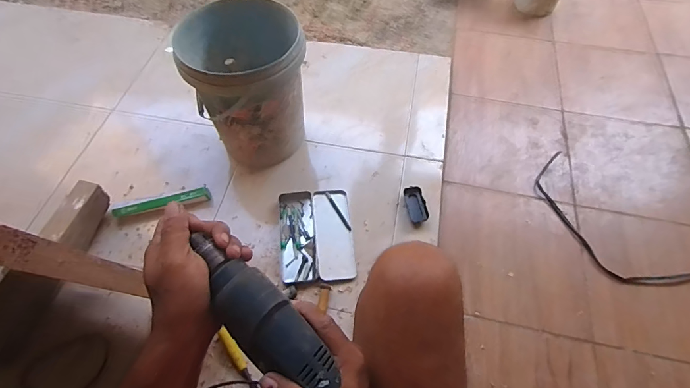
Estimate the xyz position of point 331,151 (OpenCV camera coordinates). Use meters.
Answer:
(-0.042, -0.133, 1.146)

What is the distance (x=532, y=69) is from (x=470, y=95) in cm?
29.0

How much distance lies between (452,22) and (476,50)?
18.4 centimetres

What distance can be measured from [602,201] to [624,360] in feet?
1.422

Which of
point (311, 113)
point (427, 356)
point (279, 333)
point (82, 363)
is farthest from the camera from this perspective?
point (311, 113)

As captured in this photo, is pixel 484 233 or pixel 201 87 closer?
pixel 201 87

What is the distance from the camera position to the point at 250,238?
994 millimetres

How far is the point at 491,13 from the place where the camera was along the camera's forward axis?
1.591m

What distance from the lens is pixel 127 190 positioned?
1073mm

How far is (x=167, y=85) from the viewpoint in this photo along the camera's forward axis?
4.086ft

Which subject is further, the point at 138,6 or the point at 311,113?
the point at 138,6

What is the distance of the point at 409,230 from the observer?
1002 mm

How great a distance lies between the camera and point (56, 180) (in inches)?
43.54

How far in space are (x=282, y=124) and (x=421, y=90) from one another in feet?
1.773

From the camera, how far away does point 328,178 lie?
1095 mm

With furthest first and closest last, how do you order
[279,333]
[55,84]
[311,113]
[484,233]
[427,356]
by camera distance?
[55,84]
[311,113]
[484,233]
[427,356]
[279,333]

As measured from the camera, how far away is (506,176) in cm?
116.4

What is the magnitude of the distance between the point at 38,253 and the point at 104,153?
3.041ft

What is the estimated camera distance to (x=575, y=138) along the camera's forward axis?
4.044ft

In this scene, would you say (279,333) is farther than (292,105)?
No

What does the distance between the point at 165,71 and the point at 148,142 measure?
10.81 inches

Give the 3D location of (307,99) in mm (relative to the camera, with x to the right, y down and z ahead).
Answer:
(-127, -315, 1228)

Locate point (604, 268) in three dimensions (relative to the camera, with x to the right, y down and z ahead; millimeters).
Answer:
(697, 200, 1008)
